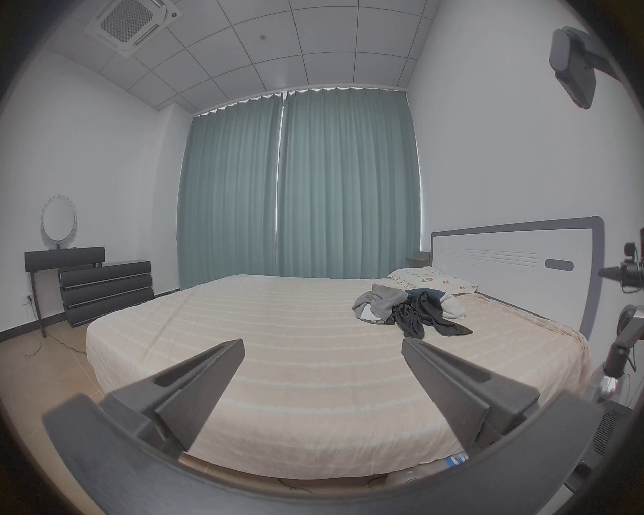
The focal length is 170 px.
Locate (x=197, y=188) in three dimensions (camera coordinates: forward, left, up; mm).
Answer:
(2055, 1757, 978)

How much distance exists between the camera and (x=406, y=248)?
1902 mm

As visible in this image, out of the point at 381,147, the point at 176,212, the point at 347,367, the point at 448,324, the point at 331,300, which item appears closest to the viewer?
the point at 347,367

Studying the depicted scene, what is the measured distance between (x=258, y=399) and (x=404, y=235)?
201.6cm

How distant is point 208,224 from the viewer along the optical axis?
2074 millimetres

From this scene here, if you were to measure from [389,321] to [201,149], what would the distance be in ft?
10.138

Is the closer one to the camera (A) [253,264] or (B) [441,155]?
(B) [441,155]

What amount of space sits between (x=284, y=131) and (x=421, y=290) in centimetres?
229.7

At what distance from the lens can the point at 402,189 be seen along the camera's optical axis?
184.3 cm

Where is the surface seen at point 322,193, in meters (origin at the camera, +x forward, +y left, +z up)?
(1.915, -0.021, 0.722)

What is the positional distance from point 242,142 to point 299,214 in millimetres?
1322

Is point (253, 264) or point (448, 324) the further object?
point (253, 264)

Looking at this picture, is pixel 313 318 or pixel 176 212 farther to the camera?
pixel 176 212

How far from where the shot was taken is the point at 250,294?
1.035 meters

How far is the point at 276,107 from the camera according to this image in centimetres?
186.9

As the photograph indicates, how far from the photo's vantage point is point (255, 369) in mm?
385

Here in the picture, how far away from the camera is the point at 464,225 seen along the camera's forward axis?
3.477 feet

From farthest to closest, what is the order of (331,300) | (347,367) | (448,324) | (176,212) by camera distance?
(176,212), (331,300), (448,324), (347,367)

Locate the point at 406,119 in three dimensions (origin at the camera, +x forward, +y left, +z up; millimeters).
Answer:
(1727, -1095, 1765)

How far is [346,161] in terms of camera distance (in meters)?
1.859

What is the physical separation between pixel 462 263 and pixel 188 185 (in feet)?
10.993

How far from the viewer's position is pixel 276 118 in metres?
1.882

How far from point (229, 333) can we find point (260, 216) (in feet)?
5.532
